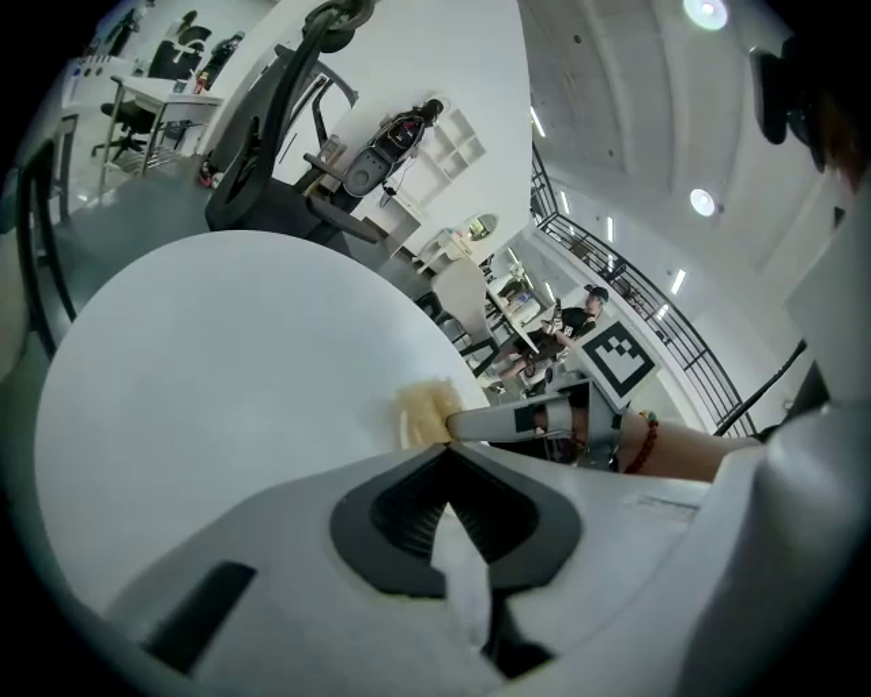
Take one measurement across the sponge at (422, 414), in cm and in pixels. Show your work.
Real span: about 6.3 cm
Opposite edges: (399, 419), (462, 407)
Apparent span = sqrt((462 - 399)^2 + (419 - 407)^2) = 64 px
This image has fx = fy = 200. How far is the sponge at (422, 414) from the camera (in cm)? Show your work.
Distance from the camera = focal length * real span / apparent span = 200 * 6.3 / 64 = 19.7 cm
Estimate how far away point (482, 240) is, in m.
3.299
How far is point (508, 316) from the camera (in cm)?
124.7
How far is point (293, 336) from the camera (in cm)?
16.1
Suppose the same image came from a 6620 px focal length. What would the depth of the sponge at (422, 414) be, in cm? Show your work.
Distance from the camera = focal length * real span / apparent span = 6620 * 6.3 / 64 = 651.7 cm
